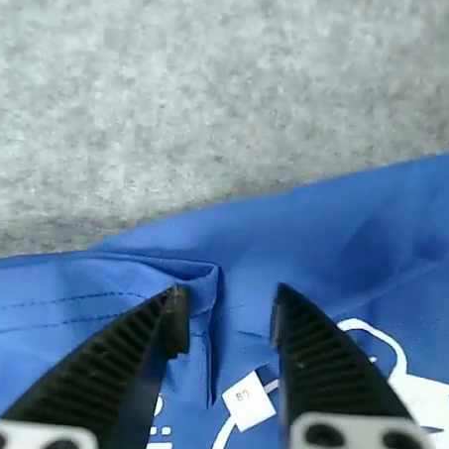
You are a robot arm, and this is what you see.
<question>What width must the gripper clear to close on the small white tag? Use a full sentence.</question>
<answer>The small white tag has a width of 1.3cm.</answer>
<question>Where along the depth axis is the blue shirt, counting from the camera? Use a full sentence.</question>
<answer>The range from the camera to the blue shirt is 12.9cm.</answer>
